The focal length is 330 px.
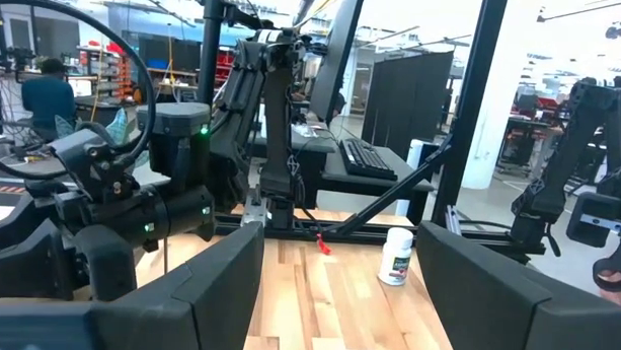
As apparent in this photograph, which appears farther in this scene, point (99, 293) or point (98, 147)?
point (98, 147)

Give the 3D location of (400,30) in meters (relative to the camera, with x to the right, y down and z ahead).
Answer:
(1.154, -1.842, 4.198)

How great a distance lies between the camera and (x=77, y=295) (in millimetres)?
247

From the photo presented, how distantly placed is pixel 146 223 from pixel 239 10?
84.1 centimetres

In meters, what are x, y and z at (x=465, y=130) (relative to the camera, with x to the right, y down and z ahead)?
(0.317, -0.091, 0.668)

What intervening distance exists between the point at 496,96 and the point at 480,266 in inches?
160.76

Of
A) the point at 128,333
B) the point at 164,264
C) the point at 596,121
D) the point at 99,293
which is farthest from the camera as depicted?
the point at 596,121

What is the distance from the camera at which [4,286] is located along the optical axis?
21.7 centimetres

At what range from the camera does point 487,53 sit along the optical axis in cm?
62.9

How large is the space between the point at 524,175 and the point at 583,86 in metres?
4.689

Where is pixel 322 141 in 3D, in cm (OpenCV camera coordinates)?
(3.9, -10.7, 105.3)

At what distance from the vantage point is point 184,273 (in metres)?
0.069

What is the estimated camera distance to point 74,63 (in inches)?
161.25

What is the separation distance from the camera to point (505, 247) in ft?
2.488

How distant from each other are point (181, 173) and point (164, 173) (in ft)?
0.050

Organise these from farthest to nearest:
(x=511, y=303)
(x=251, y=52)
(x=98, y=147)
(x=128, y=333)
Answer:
(x=251, y=52), (x=98, y=147), (x=511, y=303), (x=128, y=333)

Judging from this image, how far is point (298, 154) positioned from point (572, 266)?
2638mm

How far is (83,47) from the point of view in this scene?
4.113 metres

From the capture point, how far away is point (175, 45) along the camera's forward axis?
4326 mm

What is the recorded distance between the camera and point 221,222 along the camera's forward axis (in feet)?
2.301

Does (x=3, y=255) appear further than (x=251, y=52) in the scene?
No

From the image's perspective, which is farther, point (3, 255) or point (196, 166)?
point (196, 166)

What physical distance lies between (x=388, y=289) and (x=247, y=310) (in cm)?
52.6
